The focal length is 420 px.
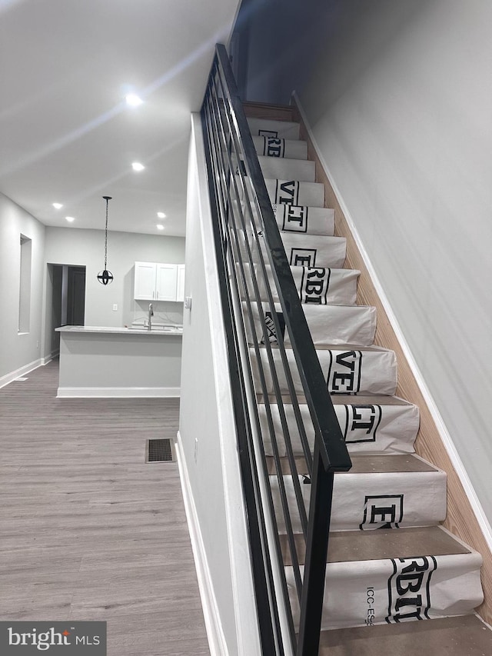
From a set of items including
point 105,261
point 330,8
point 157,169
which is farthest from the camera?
point 105,261

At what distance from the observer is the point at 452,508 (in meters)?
1.63

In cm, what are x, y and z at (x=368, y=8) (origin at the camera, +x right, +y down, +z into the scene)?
(75, -196, 261)

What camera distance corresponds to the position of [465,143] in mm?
1683

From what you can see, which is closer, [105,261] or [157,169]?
[157,169]

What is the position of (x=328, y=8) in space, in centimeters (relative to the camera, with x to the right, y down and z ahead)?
(65, -251, 333)

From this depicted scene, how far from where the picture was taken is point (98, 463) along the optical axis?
3.51 m

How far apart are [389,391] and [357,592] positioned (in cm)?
96

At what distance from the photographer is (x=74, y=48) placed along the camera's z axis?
8.65 ft

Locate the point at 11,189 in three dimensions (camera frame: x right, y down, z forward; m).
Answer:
(-3.16, -1.86, 5.69)

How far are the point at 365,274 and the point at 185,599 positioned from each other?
1918 mm

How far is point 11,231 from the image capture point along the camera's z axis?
6375 mm

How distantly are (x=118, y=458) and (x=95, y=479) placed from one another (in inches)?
16.8

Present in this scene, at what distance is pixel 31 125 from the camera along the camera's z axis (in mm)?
3730

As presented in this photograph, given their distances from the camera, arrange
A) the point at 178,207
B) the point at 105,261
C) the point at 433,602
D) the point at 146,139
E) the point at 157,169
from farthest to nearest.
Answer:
the point at 105,261
the point at 178,207
the point at 157,169
the point at 146,139
the point at 433,602

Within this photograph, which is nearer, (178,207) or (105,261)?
(178,207)

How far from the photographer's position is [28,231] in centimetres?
716

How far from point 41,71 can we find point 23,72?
139 millimetres

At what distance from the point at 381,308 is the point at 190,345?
4.50 feet

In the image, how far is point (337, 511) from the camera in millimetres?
1568

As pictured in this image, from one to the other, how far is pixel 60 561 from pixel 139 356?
12.9 ft

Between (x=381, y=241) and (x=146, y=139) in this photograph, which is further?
(x=146, y=139)

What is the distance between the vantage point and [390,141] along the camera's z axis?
2.27 meters
